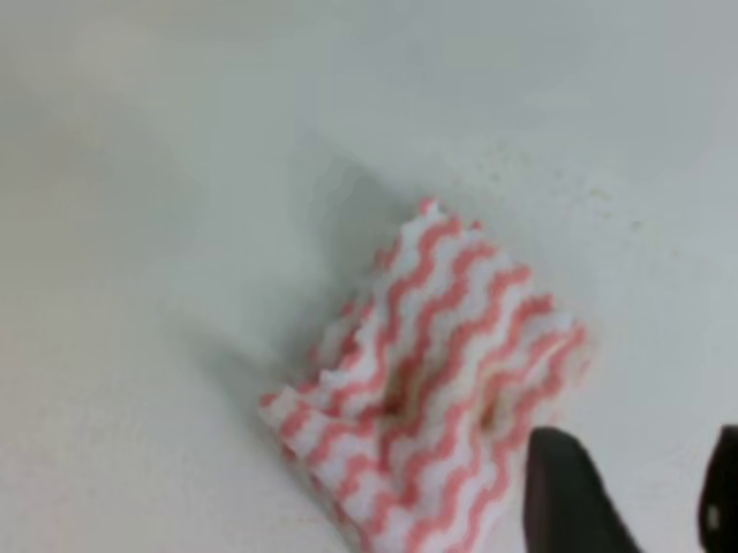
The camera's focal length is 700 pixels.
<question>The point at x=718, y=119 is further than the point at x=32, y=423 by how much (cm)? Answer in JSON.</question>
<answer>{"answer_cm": 3.9}</answer>
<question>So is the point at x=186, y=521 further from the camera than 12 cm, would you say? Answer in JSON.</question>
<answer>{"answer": true}</answer>
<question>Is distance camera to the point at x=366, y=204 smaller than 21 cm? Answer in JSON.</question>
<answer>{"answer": false}</answer>
